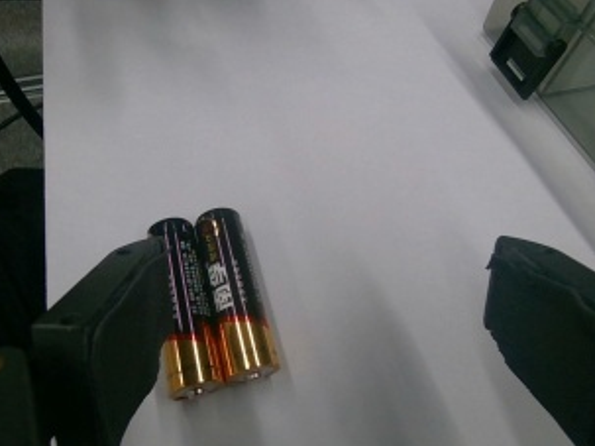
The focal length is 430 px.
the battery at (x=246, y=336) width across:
1.3 cm
